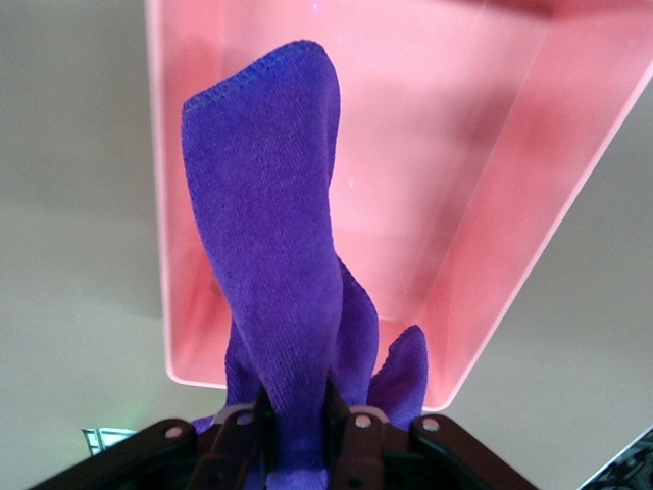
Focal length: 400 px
pink bin position in the image	x=490, y=205
cloth in frame	Yes.
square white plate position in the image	No square white plate visible.
depth reading for the spot at x=121, y=95	28.8 centimetres.
